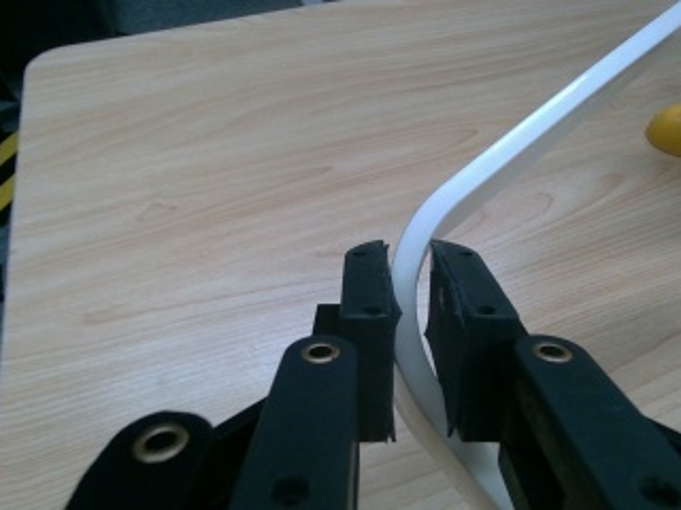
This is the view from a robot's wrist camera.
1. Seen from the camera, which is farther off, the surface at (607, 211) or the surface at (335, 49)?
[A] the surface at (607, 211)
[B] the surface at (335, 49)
B
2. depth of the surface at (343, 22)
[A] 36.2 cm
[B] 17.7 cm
A
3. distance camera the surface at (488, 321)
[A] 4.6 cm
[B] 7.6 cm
B
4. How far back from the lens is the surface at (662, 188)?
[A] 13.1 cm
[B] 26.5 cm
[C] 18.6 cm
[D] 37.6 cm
B
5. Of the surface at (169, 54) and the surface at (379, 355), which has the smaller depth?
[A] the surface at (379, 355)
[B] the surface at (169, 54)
A
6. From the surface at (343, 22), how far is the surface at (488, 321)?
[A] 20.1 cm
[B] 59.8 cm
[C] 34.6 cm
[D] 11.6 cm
C
